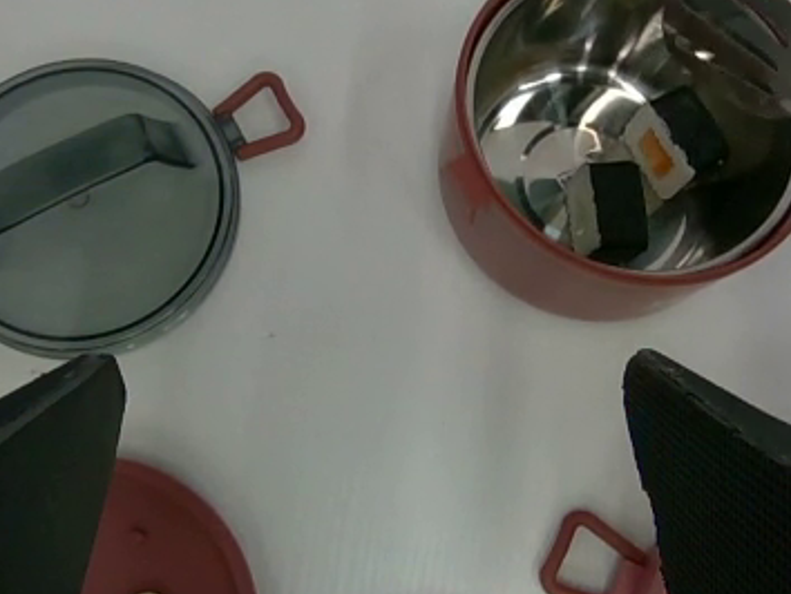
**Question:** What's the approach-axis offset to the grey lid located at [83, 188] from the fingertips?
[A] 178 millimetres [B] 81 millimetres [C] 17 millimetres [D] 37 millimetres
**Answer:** [A]

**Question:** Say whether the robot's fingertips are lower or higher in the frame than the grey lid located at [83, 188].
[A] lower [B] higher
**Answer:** [A]

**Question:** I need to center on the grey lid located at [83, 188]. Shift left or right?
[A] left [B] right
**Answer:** [A]

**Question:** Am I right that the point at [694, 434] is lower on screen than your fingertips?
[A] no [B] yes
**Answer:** [B]

